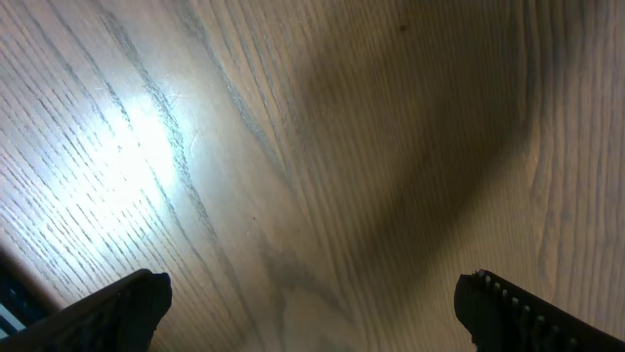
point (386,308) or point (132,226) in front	point (132,226)
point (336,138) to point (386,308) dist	16.7 cm
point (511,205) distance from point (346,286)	15.6 cm
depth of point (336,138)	22.5 cm
